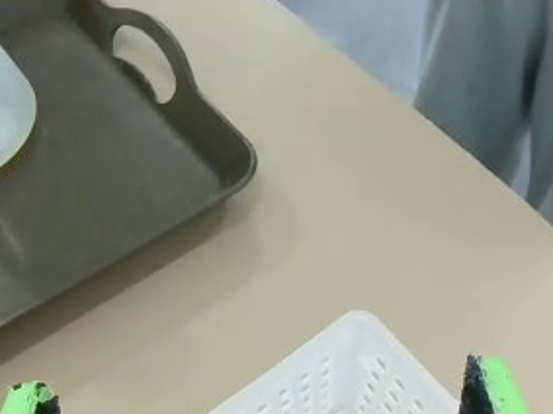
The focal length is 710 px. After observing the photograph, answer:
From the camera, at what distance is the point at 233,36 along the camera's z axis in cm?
51.3

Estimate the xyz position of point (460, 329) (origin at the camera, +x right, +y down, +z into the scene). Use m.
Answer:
(0.099, 0.065, 0.369)

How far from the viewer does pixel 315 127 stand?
0.458 metres

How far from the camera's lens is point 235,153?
419 millimetres

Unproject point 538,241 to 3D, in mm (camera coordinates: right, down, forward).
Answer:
(156, 20, 403)

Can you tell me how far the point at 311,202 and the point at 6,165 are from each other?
19.8 centimetres

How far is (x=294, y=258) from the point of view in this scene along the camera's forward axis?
398 mm

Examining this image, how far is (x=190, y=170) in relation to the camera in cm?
43.3

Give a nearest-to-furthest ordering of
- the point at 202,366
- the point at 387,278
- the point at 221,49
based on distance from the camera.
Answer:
the point at 202,366 < the point at 387,278 < the point at 221,49

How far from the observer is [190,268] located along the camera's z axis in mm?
395

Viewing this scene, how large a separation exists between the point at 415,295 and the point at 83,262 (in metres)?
0.188

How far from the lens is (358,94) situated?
0.475 meters

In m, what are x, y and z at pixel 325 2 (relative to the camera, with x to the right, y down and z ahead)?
(0.140, -0.579, 1.949)

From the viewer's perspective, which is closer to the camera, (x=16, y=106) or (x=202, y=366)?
(x=202, y=366)

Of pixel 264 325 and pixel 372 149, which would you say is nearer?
pixel 264 325

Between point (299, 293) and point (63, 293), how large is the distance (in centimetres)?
12.7

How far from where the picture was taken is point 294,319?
375mm

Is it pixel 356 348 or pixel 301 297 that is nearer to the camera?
pixel 356 348

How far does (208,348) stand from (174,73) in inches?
7.22

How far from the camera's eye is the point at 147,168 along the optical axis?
0.435m

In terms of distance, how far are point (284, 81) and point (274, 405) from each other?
257 millimetres

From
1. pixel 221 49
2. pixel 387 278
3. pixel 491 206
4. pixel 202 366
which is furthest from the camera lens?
pixel 221 49

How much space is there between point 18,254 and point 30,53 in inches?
7.28
